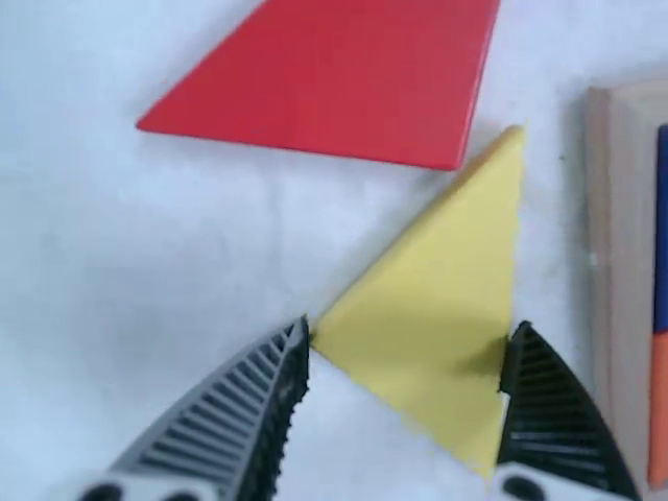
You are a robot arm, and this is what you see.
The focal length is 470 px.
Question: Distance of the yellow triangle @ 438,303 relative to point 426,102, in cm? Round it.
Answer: It's about 5 cm.

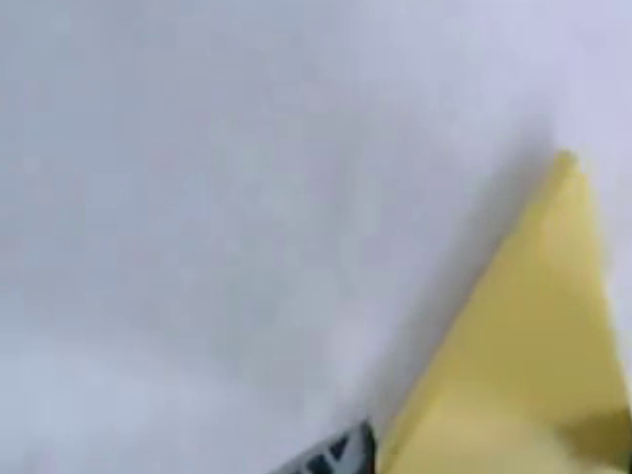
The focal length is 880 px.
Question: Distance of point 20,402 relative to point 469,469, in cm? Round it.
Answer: It's about 7 cm.

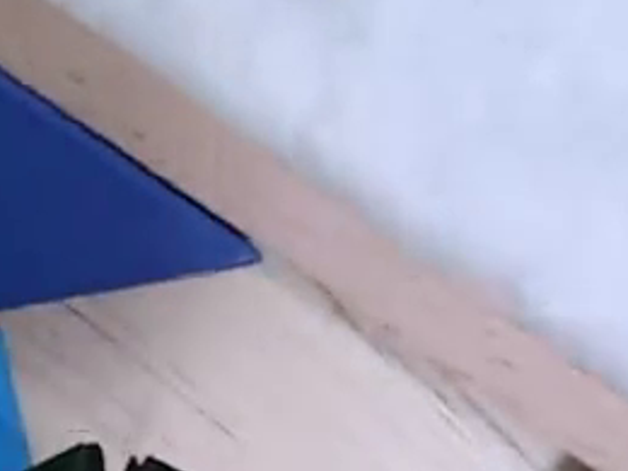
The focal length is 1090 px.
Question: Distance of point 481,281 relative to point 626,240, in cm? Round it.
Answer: It's about 2 cm.

